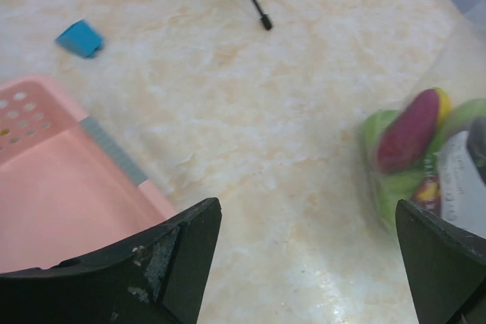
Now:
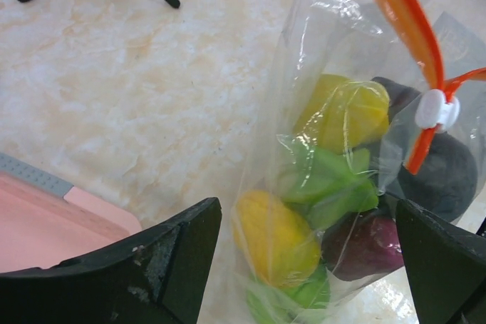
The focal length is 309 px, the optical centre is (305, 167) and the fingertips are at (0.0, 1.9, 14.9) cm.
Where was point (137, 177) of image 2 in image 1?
[187, 171]
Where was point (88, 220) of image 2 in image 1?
[139, 199]
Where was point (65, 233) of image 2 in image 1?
[125, 206]
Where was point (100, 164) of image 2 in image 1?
[162, 149]
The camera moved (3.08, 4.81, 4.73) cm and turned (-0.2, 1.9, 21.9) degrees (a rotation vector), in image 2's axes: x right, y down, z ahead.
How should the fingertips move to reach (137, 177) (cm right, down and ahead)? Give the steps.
In image 1: (187, 171)
Lens distortion: small
Without the rotation = (187, 171) rotated by (0.2, -1.9, -21.9) degrees = (185, 216)
Disparity in x = 185 - 137 = 48 px
Pixels from centre = 185 - 305 = -120 px
Depth = (focal length * move right - pixels from centre * move ahead) / disparity = (309 * 3.08 - (-120) * 4.73) / 48 = (951.72 - (-567.6)) / 48 = 1519.32 / 48 = 31.7 cm
Right of the camera: about -17.4 cm
Down from the camera: about 1.0 cm
Offset = (right, down, depth) - fingertips = (-17.4, 1.0, 31.7) - (0.0, 1.9, 14.9) = (-17.4, -0.9, 16.8) cm
Between the fingers? no
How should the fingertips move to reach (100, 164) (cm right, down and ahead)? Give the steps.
In image 1: (162, 149)
Lens distortion: small
Without the rotation = (162, 149) rotated by (0.2, -1.9, -21.9) degrees = (153, 205)
Disparity in x = 153 - 100 = 53 px
Pixels from centre = 153 - 305 = -152 px
Depth = (focal length * move right - pixels from centre * move ahead) / disparity = (309 * 3.08 - (-152) * 4.73) / 53 = (951.72 - (-718.96)) / 53 = 1670.68 / 53 = 31.5 cm
Right of the camera: about -21.2 cm
Down from the camera: about -0.3 cm
Offset = (right, down, depth) - fingertips = (-21.2, -0.3, 31.5) - (0.0, 1.9, 14.9) = (-21.2, -2.2, 16.6) cm
Between the fingers? no
